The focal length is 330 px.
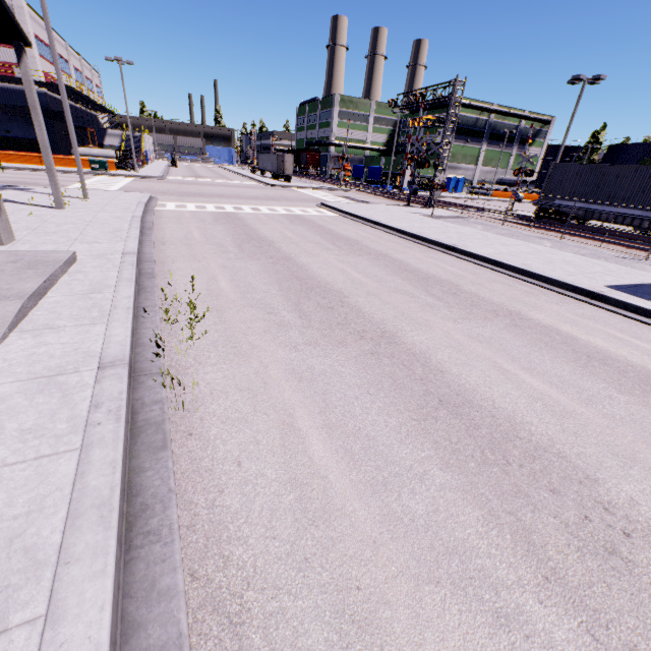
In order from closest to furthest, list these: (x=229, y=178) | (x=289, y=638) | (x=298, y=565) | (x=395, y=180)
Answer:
(x=289, y=638) → (x=298, y=565) → (x=229, y=178) → (x=395, y=180)

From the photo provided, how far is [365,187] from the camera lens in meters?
47.7

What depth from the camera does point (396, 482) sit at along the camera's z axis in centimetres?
329

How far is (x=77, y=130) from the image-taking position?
4775 centimetres

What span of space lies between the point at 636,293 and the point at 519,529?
10.0 meters

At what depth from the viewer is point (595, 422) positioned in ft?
14.5

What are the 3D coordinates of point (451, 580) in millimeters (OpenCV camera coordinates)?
(979, 1986, 2537)

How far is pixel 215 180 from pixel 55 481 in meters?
42.2

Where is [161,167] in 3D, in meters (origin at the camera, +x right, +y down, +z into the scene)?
(-25.66, -24.71, 50.84)

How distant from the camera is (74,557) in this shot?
7.22 feet

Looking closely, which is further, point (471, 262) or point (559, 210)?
point (559, 210)

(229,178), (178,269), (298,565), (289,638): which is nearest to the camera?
(289,638)

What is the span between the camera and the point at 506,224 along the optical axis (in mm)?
22062

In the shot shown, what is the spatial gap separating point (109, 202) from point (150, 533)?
17641mm

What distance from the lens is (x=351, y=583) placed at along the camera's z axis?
2461mm

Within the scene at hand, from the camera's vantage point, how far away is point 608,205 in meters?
20.7

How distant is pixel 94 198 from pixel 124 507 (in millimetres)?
18786

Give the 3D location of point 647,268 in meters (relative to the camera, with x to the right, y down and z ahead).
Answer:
(13.45, -2.40, 13.60)

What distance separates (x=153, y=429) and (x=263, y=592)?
2.02 meters

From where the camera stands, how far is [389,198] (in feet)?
115

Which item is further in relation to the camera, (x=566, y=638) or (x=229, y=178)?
(x=229, y=178)

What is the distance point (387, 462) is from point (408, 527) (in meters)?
0.70

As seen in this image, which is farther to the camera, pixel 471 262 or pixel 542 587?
pixel 471 262
